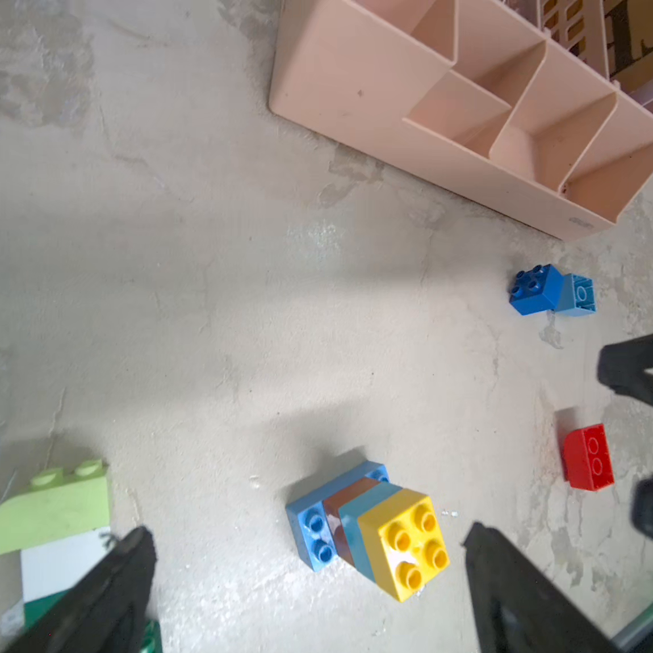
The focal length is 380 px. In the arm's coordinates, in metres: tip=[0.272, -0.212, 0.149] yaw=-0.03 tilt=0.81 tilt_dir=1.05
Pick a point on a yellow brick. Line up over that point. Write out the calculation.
Yellow brick: at (400, 526)
Going straight down, the gripper lands at: (215, 480)
Offset right in the picture: about 0.067 m
Offset up in the picture: about -0.014 m
Picture right, in the arm's axes = (cos(yaw), sin(yaw)) = (cos(-0.03), sin(-0.03)) = (1.000, -0.030)
Picture up, in the arm's axes = (-sin(yaw), cos(yaw)) = (0.030, 1.000)
Move = offset right * picture right + offset up * picture up = 0.067 * (1.000, -0.030) + (-0.014) * (0.030, 1.000) = (0.067, -0.016) m
New position = tip + move = (0.272, -0.212) + (0.067, -0.016) = (0.339, -0.228) m
Distance to move = sqrt(0.067^2 + (-0.016)^2) = 0.069 m
Lined up before the move (within 0.02 m)? 0.069 >= 0.02, so no
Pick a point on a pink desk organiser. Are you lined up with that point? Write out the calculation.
Pink desk organiser: at (475, 124)
Going straight down, the gripper lands at: (215, 480)
Offset right in the picture: about 0.161 m
Offset up in the picture: about 0.226 m
Picture right, in the arm's axes = (cos(yaw), sin(yaw)) = (cos(-0.03), sin(-0.03)) = (1.000, -0.030)
Picture up, in the arm's axes = (-sin(yaw), cos(yaw)) = (0.030, 1.000)
Move = offset right * picture right + offset up * picture up = 0.161 * (1.000, -0.030) + 0.226 * (0.030, 1.000) = (0.168, 0.221) m
New position = tip + move = (0.272, -0.212) + (0.168, 0.221) = (0.440, 0.009) m
Distance to move = sqrt(0.168^2 + 0.221^2) = 0.278 m
Lined up (within 0.02 m)? 0.278 >= 0.02, so no
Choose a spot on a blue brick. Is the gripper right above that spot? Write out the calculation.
Blue brick: at (536, 289)
Going straight down, the gripper lands at: (215, 480)
Offset right in the picture: about 0.250 m
Offset up in the picture: about 0.130 m
Picture right, in the arm's axes = (cos(yaw), sin(yaw)) = (cos(-0.03), sin(-0.03)) = (1.000, -0.030)
Picture up, in the arm's axes = (-sin(yaw), cos(yaw)) = (0.030, 1.000)
Move = offset right * picture right + offset up * picture up = 0.250 * (1.000, -0.030) + 0.130 * (0.030, 1.000) = (0.254, 0.122) m
New position = tip + move = (0.272, -0.212) + (0.254, 0.122) = (0.526, -0.090) m
Distance to move = sqrt(0.254^2 + 0.122^2) = 0.282 m
Lined up (within 0.02 m)? 0.282 >= 0.02, so no
